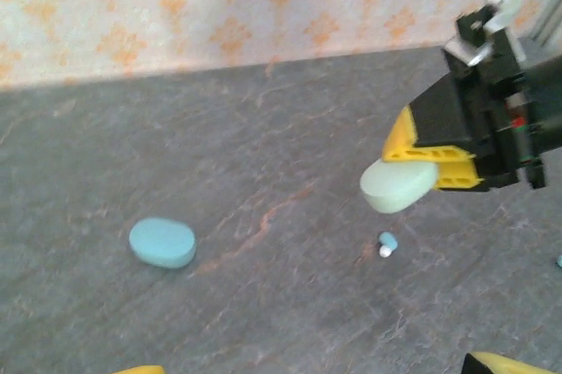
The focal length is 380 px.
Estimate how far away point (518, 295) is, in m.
0.404
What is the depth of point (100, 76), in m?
0.501
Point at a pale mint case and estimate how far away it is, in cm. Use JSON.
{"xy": [397, 186], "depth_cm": 27.3}
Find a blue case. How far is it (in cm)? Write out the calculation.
Location: (162, 242)
Opposite edges: (130, 234), (195, 250)
Size in pixels = √((195 - 130)² + (250 - 234)²) = 67 px
True size ≈ 6.1 cm
Distance from the camera = focal length × true size / size in pixels = 380 × 6.1 / 67 = 34.6 cm
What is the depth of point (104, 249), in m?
0.364
